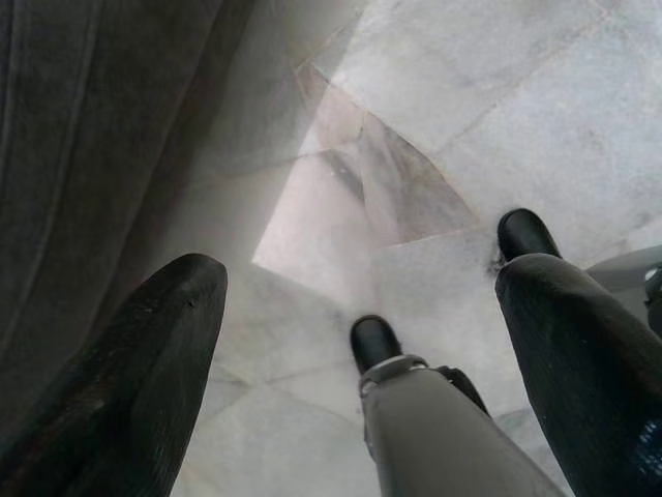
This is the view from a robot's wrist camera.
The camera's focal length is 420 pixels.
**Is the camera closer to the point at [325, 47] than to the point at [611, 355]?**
no

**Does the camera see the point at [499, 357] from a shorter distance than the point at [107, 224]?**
no

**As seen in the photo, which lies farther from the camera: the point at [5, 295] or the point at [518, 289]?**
the point at [5, 295]

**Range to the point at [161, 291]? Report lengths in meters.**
0.078 m

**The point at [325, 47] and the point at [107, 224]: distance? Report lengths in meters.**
0.436 m

